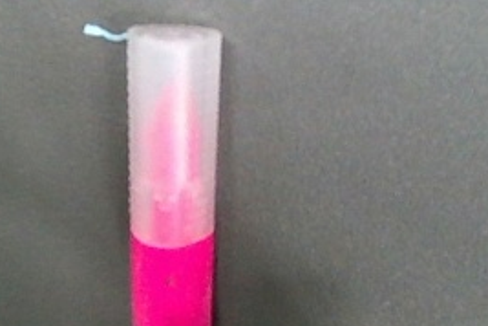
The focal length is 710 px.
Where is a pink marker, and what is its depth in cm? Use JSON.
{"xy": [174, 59], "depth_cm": 11.3}
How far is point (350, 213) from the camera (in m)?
0.131
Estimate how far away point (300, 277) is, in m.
0.138
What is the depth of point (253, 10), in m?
0.119
